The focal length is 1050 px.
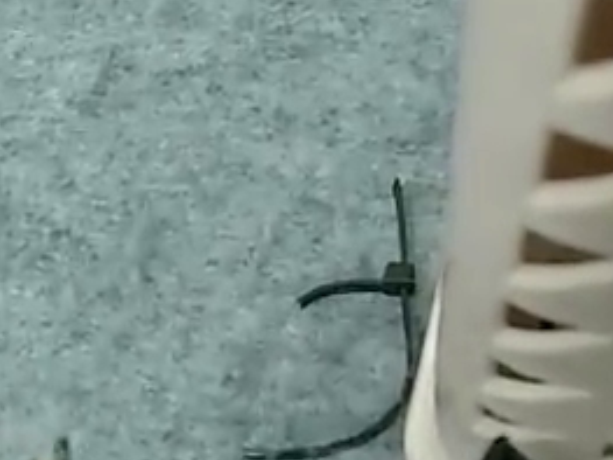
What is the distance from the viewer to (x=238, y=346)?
7.91 inches

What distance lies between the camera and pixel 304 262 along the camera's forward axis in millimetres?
209

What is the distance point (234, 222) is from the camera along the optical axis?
8.43 inches

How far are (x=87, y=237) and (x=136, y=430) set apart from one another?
0.044 metres

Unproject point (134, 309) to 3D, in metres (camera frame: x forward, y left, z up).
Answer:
(0.205, 0.034, -0.016)

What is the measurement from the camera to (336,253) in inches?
8.28

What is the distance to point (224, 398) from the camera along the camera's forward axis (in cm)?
19.6

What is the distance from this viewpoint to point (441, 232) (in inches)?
8.33

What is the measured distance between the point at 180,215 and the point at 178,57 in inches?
1.60

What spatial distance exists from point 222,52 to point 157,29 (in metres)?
0.017

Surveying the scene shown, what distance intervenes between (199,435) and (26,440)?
3.3cm

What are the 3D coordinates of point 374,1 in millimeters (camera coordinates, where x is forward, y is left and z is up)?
(240, -14, 50)

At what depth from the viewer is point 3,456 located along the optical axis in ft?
0.627

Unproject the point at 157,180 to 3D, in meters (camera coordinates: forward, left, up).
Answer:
(0.220, 0.031, 0.010)

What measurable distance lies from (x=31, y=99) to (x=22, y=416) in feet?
0.246

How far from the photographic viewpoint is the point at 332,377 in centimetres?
19.7

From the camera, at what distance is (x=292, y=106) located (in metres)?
0.228

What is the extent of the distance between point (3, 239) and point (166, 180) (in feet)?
0.119
